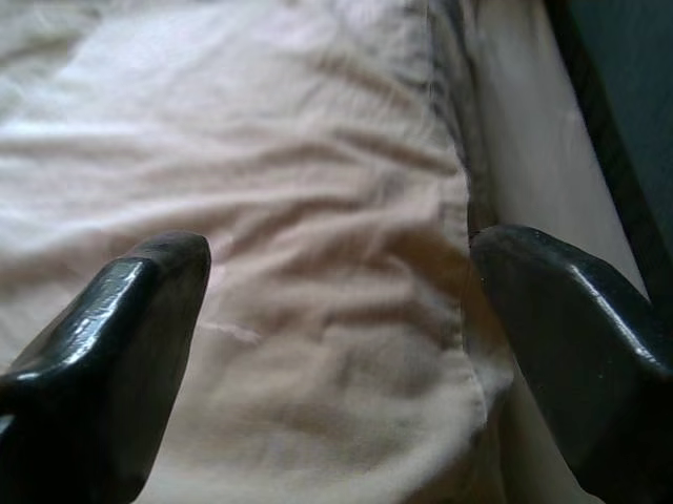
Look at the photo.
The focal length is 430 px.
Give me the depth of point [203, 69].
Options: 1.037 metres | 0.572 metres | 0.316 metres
0.316 metres
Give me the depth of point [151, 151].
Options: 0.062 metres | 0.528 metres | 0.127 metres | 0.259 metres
0.259 metres
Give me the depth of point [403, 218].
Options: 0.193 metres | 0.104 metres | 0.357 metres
0.193 metres
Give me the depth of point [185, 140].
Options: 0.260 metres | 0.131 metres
0.260 metres
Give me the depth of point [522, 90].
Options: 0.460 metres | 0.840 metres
0.460 metres
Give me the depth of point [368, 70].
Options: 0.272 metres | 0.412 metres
0.272 metres
